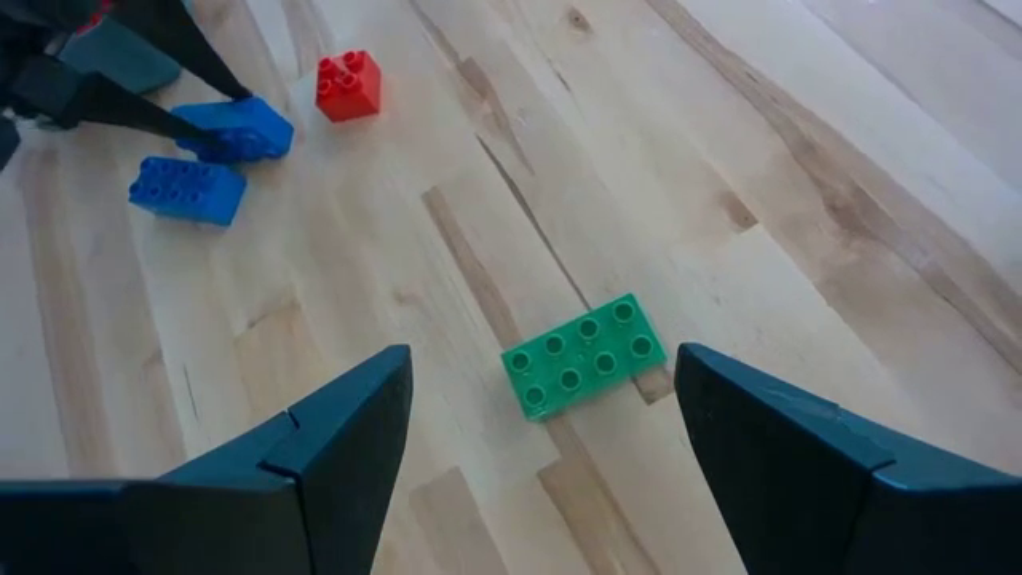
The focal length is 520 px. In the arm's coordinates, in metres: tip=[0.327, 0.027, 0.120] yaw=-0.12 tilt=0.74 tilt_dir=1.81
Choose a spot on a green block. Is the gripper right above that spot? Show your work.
Green block: at (569, 364)
Spot straight below the gripper: (623, 417)
Offset right in the picture ≈ -0.019 m
Offset up in the picture ≈ 0.020 m
Picture right, in the arm's axes = (cos(yaw), sin(yaw)) = (cos(-0.12), sin(-0.12)) = (0.993, -0.120)
Picture up, in the arm's axes = (-sin(yaw), cos(yaw)) = (0.120, 0.993)
Move = offset right × picture right + offset up × picture up = -0.019 × (0.993, -0.120) + 0.020 × (0.120, 0.993) = (-0.016, 0.022) m
Target = tip + move = (0.327, 0.027) + (-0.016, 0.022) = (0.311, 0.049) m
Length of the move = √((-0.016)² + 0.022²) = 0.027 m
Lined up (within 0.02 m)? 0.027 ≥ 0.02, so no
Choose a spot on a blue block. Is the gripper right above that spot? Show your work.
Blue block: at (189, 190)
Spot straight below the gripper: (623, 417)
Offset right in the picture ≈ -0.237 m
Offset up in the picture ≈ 0.131 m
Picture right, in the arm's axes = (cos(yaw), sin(yaw)) = (cos(-0.12), sin(-0.12)) = (0.993, -0.120)
Picture up, in the arm's axes = (-sin(yaw), cos(yaw)) = (0.120, 0.993)
Move = offset right × picture right + offset up × picture up = -0.237 × (0.993, -0.120) + 0.131 × (0.120, 0.993) = (-0.220, 0.159) m
Target = tip + move = (0.327, 0.027) + (-0.220, 0.159) = (0.107, 0.186) m
Length of the move = √((-0.220)² + 0.159²) = 0.271 m
Lined up (within 0.02 m)? 0.271 ≥ 0.02, so no
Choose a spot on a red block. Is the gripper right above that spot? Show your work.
Red block: at (348, 72)
Spot straight below the gripper: (623, 417)
Offset right in the picture ≈ -0.139 m
Offset up in the picture ≈ 0.193 m
Picture right, in the arm's axes = (cos(yaw), sin(yaw)) = (cos(-0.12), sin(-0.12)) = (0.993, -0.120)
Picture up, in the arm's axes = (-sin(yaw), cos(yaw)) = (0.120, 0.993)
Move = offset right × picture right + offset up × picture up = -0.139 × (0.993, -0.120) + 0.193 × (0.120, 0.993) = (-0.115, 0.208) m
Target = tip + move = (0.327, 0.027) + (-0.115, 0.208) = (0.212, 0.235) m
Length of the move = √((-0.115)² + 0.208²) = 0.238 m
Lined up (within 0.02 m)? 0.238 ≥ 0.02, so no
